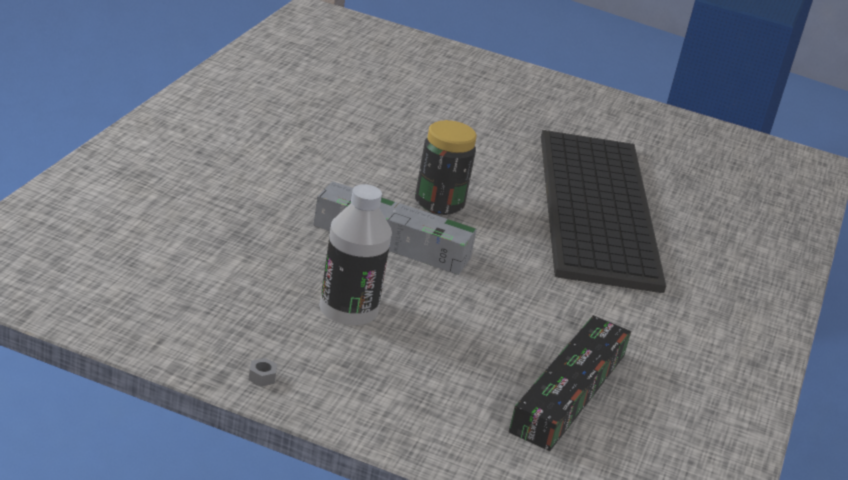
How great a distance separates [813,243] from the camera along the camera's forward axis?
1789 mm

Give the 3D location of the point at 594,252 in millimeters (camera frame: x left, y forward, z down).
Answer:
(-201, 1650, 15)

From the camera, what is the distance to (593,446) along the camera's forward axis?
4.473 feet

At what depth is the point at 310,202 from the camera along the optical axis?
1.677 m

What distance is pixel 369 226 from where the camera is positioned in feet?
4.669

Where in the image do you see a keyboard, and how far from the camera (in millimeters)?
(599, 213), 1731 millimeters

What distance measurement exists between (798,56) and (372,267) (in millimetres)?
3385

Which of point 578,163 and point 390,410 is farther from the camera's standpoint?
point 578,163

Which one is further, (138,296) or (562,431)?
(138,296)

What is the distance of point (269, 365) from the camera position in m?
1.373

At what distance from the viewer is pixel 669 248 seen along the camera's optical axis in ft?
5.640

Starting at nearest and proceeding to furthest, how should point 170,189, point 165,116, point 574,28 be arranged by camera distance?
1. point 170,189
2. point 165,116
3. point 574,28

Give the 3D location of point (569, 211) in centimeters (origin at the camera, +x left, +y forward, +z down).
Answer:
(-18.0, 172.4, -3.5)

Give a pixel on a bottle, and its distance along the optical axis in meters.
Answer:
[356, 260], 1.431 meters

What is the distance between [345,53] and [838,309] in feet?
5.666

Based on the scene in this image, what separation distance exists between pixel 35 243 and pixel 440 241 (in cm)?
44.4

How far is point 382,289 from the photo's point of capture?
1541mm

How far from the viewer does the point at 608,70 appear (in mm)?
4326

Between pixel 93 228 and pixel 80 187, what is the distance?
90 millimetres
